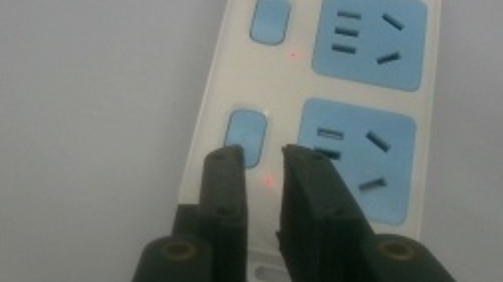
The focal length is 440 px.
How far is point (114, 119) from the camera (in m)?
0.17
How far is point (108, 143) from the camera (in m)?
0.17
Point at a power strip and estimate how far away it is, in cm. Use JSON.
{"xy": [324, 67], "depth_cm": 14.0}
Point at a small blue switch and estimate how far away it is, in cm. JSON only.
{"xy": [248, 123], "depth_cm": 13.5}
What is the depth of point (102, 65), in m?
0.17
